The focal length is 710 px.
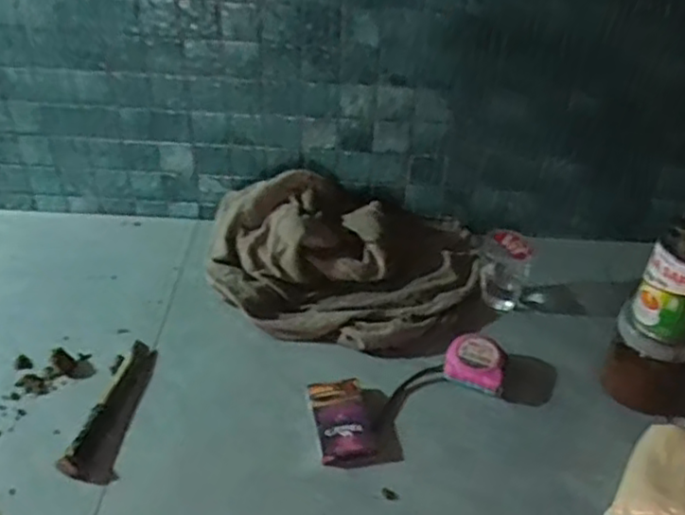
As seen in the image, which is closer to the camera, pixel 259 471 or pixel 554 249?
pixel 259 471

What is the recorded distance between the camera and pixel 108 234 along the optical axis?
1.03 m

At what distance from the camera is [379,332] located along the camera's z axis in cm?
86.1

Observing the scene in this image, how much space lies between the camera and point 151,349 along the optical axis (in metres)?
0.85

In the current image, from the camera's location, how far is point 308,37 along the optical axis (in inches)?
34.56

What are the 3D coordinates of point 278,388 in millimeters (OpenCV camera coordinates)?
(-74, 151, 814)

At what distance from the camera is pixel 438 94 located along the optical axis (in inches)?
36.65

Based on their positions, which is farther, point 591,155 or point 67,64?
point 591,155

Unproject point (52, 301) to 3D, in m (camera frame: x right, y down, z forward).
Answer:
(-0.372, 0.056, 0.905)

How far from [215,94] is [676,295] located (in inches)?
24.15

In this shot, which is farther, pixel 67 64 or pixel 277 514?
pixel 67 64

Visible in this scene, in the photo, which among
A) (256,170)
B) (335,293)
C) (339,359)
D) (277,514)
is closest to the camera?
(277,514)

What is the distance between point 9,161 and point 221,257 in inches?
14.83

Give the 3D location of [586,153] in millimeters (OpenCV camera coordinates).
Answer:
(350, -149, 1015)

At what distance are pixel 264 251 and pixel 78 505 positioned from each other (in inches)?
14.80

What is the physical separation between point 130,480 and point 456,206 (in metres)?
0.58

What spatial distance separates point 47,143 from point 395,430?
0.64 metres

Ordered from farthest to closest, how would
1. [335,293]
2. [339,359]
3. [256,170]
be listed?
[256,170] > [335,293] > [339,359]

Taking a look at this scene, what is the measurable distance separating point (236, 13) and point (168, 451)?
52.6 centimetres

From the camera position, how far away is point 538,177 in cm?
102.1

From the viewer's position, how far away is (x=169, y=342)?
86.3cm

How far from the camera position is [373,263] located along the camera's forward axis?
3.082 ft

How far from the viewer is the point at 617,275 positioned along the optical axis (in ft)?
3.30
